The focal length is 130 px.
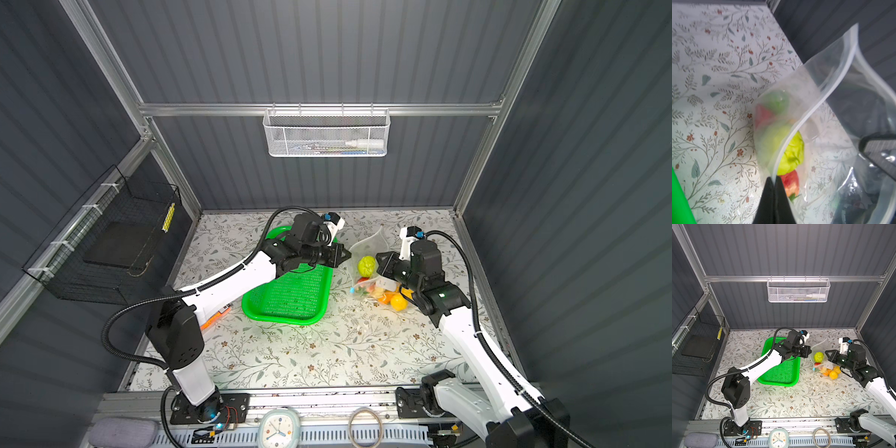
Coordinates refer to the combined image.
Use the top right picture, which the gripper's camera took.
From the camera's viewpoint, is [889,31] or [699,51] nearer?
[699,51]

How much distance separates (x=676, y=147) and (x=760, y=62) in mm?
313

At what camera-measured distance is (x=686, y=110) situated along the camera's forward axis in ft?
0.806

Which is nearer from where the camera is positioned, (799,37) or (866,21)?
(866,21)

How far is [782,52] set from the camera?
0.487 metres

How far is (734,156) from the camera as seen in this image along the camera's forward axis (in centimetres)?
27.6

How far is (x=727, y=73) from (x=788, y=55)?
0.266 m

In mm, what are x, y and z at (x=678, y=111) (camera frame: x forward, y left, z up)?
(238, 216, 1)

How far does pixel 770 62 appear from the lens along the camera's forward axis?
0.433 metres

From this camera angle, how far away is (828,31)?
50.1 cm

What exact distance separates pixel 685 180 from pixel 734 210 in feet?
0.357

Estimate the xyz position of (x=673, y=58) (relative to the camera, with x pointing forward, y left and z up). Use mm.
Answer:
(260, 249, 113)

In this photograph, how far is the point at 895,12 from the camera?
38.5cm

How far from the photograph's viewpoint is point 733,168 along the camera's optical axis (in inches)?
10.54

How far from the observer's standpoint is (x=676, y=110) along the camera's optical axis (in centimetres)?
23.6

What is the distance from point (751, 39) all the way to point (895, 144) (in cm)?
44.2

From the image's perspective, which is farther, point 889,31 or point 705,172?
point 889,31
